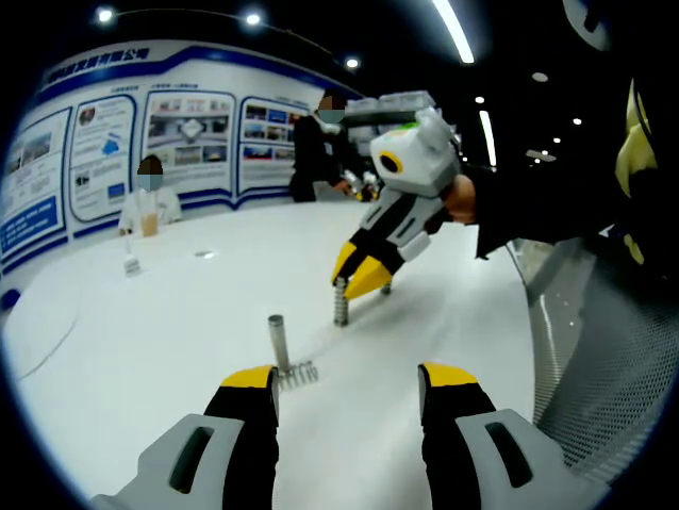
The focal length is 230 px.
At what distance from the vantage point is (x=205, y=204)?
6.361ft

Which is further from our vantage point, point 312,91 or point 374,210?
point 312,91

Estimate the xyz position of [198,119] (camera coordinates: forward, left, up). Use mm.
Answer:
(1554, 1346, 1297)

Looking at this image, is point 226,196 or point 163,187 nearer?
point 163,187

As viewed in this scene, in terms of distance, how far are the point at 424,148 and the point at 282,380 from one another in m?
0.236

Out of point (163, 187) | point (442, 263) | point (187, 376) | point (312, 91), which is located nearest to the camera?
point (187, 376)

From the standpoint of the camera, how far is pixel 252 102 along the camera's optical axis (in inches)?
75.57

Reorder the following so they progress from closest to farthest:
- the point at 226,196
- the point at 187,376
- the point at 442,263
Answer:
the point at 187,376, the point at 442,263, the point at 226,196

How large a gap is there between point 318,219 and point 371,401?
29.53 inches

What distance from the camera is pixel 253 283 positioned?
32.8 centimetres

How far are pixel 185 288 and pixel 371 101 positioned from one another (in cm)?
289.1

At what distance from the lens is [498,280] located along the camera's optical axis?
0.363 metres

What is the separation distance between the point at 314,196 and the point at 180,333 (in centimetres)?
142.1

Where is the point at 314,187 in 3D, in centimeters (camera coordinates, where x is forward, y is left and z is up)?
(150.9, 17.4, 46.4)

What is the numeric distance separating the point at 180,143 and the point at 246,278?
2.064 m

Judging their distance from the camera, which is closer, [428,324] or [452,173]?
[452,173]

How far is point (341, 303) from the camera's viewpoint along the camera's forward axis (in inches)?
9.17

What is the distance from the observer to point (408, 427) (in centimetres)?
12.1

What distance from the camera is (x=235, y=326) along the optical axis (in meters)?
0.227

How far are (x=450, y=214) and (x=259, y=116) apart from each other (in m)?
2.566

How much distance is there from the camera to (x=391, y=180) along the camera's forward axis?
22.9 cm

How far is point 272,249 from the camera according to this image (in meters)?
0.485

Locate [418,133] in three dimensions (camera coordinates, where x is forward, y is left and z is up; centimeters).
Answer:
(17.3, -7.1, 11.0)
